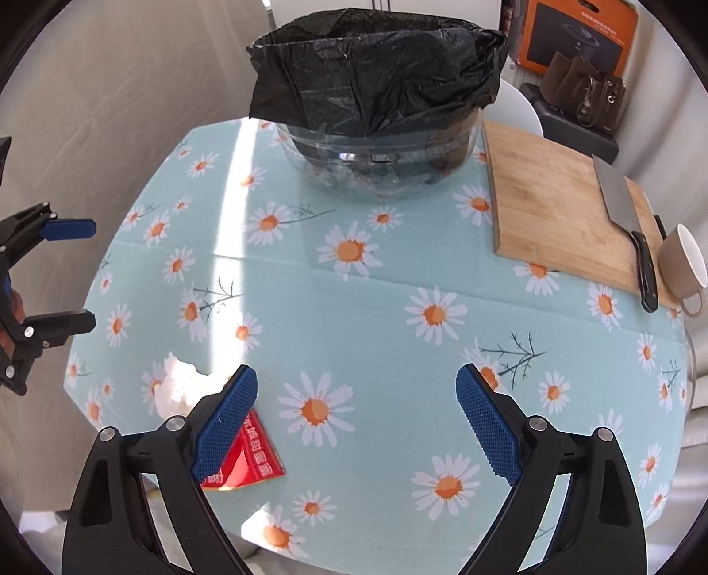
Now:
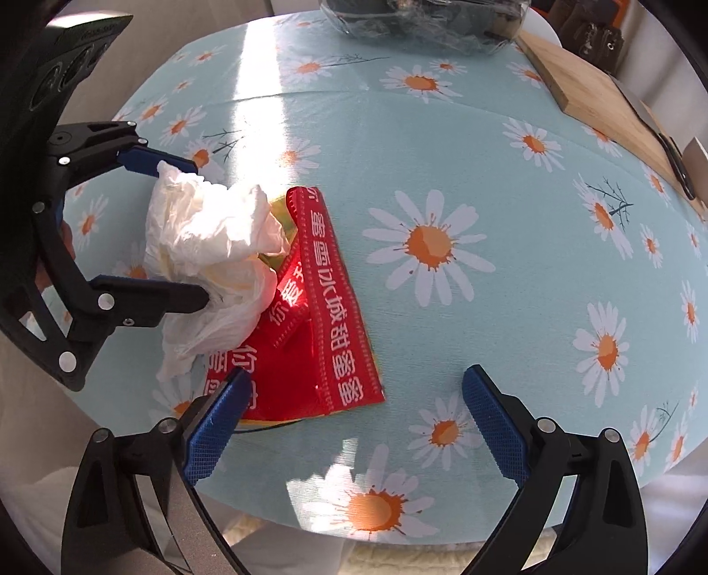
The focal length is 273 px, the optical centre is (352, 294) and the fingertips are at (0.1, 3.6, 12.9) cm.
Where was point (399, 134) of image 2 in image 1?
[315, 320]
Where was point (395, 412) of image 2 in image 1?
[286, 491]
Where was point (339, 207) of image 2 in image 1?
[266, 380]
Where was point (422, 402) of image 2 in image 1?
[300, 490]
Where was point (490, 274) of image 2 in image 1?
[351, 433]
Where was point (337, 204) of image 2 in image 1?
[266, 378]
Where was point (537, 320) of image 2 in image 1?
[380, 463]
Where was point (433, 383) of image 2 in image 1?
[308, 482]
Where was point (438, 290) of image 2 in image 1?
[315, 438]
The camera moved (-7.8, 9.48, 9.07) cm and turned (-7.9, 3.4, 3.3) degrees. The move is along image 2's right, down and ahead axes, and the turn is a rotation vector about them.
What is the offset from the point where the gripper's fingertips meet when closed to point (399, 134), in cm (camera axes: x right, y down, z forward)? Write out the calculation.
Same point in image 1: (315, 320)
Lens distortion: too large to triangulate
Depth ≈ 15.2 cm
Right of the camera ≈ 3.0 cm
Down from the camera ≈ -10.3 cm
Offset = (right, down, depth) − fingertips = (3.0, -10.3, 15.2) − (0.1, 3.6, 12.9) = (2.9, -13.9, 2.3) cm
Is that point where the fingertips would close? no
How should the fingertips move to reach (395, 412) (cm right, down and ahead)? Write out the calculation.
Same point in image 1: (286, 491)
Lens distortion: too large to triangulate
Depth ≈ 11.2 cm
Right of the camera ≈ 1.9 cm
Down from the camera ≈ 5.3 cm
Offset = (right, down, depth) − fingertips = (1.9, 5.3, 11.2) − (0.1, 3.6, 12.9) = (1.8, 1.7, -1.7) cm
Is that point where the fingertips would close? maybe
